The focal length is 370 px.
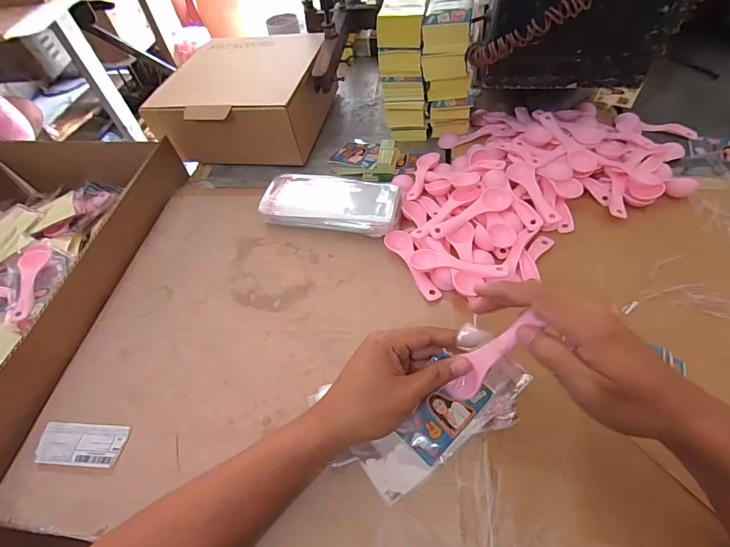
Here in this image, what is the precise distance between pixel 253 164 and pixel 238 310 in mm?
291

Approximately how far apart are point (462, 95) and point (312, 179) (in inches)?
10.20

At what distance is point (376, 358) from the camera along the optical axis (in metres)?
0.316

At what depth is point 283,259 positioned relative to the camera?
0.500m

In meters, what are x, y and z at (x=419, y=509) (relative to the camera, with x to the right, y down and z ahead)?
(0.047, 0.205, 0.325)

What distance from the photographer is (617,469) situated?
0.329 meters

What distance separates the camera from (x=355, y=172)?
59.9 cm

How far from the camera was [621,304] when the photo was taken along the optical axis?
416 millimetres

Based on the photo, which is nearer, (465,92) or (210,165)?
(465,92)

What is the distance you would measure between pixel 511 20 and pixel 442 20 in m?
0.094

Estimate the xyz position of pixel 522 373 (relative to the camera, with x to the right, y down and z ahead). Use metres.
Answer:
(0.158, 0.100, 0.376)

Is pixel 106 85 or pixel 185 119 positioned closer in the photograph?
pixel 185 119

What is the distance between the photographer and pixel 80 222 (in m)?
0.617

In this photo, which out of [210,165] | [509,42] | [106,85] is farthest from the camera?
[106,85]

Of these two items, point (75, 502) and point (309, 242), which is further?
point (309, 242)

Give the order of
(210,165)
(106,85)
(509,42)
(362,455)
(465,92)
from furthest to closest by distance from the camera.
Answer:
1. (106,85)
2. (210,165)
3. (465,92)
4. (509,42)
5. (362,455)

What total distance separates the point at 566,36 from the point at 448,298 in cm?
34.5

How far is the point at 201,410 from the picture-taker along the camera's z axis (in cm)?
38.8

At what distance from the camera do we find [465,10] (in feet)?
1.607

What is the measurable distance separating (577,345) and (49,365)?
52.7 cm

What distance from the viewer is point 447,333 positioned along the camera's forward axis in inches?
13.12

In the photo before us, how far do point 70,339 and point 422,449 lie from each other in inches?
16.54

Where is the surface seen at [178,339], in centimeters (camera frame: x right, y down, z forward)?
(-22.2, 7.9, 44.3)
